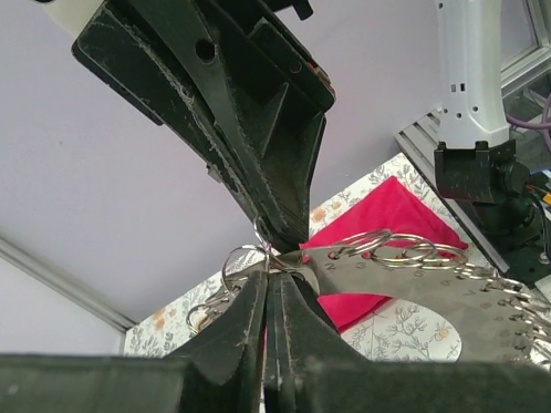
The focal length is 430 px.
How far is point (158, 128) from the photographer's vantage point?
0.765 metres

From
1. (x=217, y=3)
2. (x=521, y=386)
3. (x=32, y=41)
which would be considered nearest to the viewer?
(x=521, y=386)

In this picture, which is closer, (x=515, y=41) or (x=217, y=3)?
(x=217, y=3)

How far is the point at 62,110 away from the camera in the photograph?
724mm

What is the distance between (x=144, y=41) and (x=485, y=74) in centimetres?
39.2

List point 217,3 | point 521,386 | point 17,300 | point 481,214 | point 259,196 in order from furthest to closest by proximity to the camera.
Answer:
point 17,300 → point 481,214 → point 217,3 → point 259,196 → point 521,386

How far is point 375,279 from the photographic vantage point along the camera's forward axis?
166mm

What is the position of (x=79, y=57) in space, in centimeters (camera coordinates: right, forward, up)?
(-8.4, 18.6, 6.4)

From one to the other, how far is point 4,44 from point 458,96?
2.131ft

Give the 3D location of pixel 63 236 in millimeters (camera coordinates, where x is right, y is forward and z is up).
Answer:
(-425, 856, -60)

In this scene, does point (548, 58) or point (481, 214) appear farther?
point (548, 58)

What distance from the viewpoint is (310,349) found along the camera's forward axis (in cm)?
8.0

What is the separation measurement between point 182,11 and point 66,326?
2.850 feet

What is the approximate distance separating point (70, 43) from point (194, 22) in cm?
61.2

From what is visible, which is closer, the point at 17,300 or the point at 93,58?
the point at 93,58

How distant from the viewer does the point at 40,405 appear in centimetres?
3.0

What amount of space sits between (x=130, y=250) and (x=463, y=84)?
70.3cm

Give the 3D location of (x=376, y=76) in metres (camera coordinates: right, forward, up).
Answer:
(0.179, 0.772, 0.228)

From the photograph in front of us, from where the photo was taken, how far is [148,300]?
0.979 metres

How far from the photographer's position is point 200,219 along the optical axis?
34.68 inches

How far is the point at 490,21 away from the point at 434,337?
35.6cm

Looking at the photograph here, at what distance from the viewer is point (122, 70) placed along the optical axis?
0.176m

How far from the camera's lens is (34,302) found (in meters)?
0.834
